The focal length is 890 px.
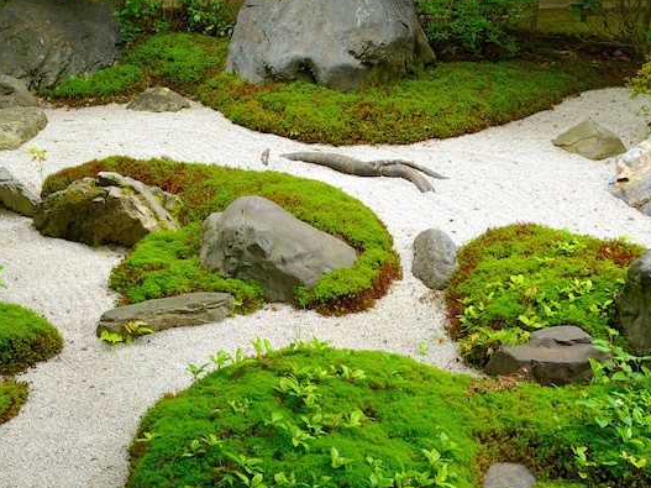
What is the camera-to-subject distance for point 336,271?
7001mm

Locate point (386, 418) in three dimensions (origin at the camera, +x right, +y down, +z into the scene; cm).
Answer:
(34, 98, 500)

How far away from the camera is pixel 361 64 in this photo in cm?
1111

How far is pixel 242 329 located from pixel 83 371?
3.81ft

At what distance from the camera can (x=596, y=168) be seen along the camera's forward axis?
31.0 feet

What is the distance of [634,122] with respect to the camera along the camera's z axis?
10.8 m

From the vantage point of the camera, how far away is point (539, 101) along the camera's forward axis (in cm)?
1132

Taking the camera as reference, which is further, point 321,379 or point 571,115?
point 571,115

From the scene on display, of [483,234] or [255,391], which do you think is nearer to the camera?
[255,391]

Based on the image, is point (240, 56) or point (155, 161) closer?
point (155, 161)

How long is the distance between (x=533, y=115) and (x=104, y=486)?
7.93m

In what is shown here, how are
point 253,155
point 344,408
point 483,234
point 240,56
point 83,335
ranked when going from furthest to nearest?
point 240,56, point 253,155, point 483,234, point 83,335, point 344,408

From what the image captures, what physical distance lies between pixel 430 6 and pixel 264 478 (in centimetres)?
956

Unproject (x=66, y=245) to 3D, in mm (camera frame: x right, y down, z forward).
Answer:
(-2251, 13, 7756)

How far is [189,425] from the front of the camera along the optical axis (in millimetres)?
4877

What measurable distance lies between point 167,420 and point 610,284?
3.38m

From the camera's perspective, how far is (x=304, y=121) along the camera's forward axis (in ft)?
33.6

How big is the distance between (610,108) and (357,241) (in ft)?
17.3

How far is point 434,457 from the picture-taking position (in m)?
4.50

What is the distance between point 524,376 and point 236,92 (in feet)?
21.6

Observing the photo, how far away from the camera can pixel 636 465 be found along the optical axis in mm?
4579

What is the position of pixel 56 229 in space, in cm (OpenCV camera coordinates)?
(-237, -13, 786)

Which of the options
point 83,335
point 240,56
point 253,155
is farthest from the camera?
point 240,56
